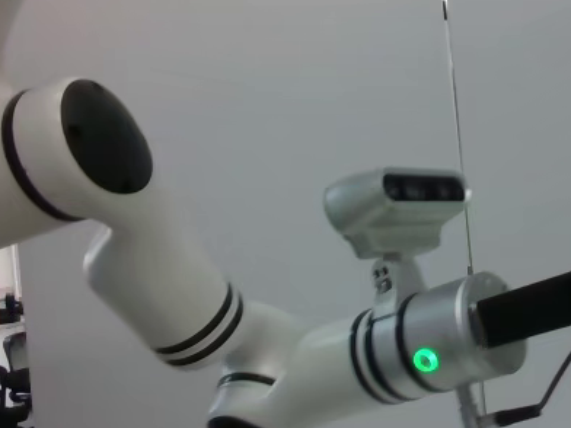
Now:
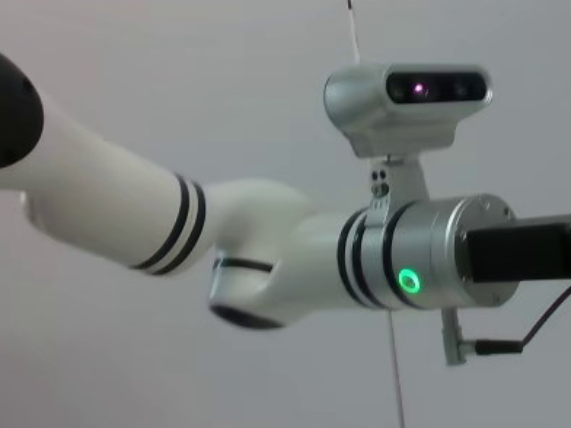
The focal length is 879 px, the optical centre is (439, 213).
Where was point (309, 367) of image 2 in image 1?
hidden
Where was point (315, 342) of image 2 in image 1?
hidden
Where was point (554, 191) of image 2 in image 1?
out of view
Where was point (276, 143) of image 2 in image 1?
[369, 159]
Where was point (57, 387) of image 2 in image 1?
[160, 387]
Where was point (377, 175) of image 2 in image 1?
moved
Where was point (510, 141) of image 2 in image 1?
out of view
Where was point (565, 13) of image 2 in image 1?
out of view
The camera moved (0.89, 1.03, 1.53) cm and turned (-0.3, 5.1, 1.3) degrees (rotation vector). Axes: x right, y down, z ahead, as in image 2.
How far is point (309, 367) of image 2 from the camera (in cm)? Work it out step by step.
Match in image 1: hidden, so can't triangulate
Depth: about 80.0 cm
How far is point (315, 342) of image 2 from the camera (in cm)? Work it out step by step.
Match in image 1: hidden, so can't triangulate
Depth: about 80.1 cm
